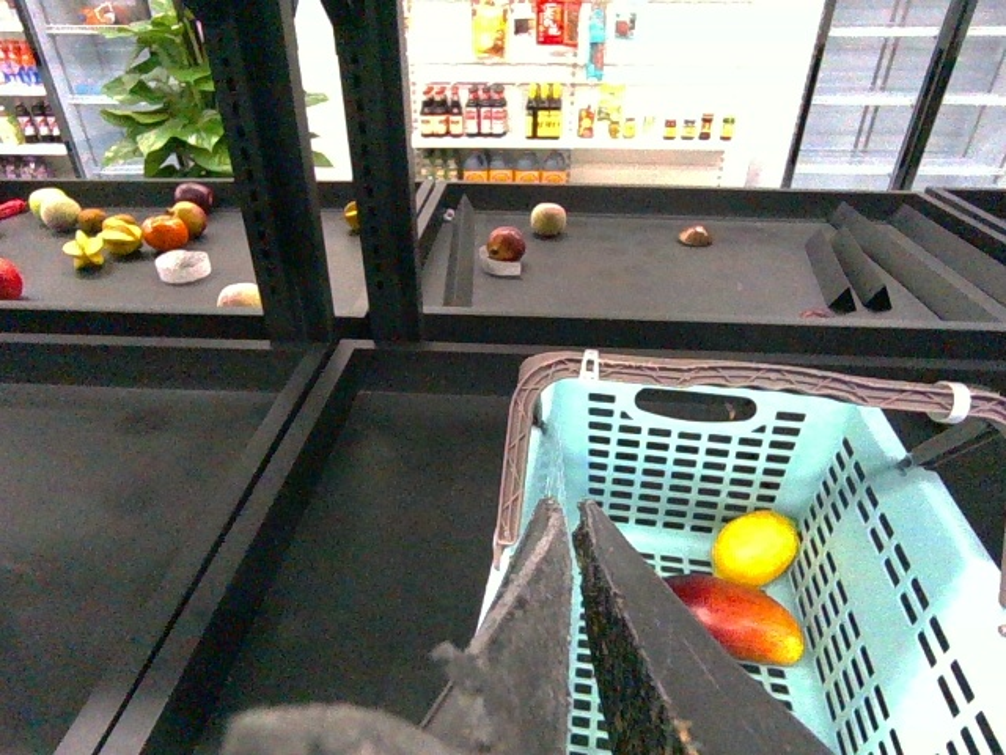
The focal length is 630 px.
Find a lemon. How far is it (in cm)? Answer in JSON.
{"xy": [755, 548], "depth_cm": 55.8}
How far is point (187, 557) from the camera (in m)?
0.55
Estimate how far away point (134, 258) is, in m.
1.35
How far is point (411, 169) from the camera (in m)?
0.79
